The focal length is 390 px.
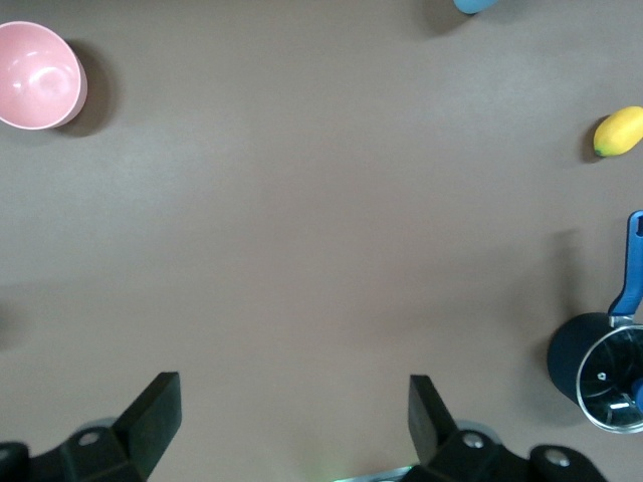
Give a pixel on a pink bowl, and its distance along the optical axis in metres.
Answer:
(39, 75), 0.557 metres

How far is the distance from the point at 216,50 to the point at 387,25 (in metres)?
0.26

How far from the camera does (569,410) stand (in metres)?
0.68

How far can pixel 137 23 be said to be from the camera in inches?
21.98

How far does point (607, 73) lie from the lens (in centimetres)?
60.2

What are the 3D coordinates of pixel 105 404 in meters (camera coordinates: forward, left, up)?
(0.634, 0.359, -0.266)

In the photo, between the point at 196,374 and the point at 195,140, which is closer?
the point at 195,140

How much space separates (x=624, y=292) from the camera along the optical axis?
0.56 metres

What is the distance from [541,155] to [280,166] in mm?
413

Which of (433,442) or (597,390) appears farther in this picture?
(597,390)

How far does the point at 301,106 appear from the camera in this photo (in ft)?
1.92

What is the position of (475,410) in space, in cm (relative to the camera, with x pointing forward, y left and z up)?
(66.9, -26.3, -29.1)

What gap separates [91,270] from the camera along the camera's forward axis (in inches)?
23.73

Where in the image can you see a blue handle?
(632, 266)

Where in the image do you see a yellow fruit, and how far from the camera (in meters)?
[617, 130], 0.568 meters

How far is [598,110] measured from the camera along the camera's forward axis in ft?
2.00

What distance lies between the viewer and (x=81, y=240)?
596 mm

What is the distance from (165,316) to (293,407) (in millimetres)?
259

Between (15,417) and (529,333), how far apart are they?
33.94 inches

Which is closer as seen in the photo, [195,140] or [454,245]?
[195,140]
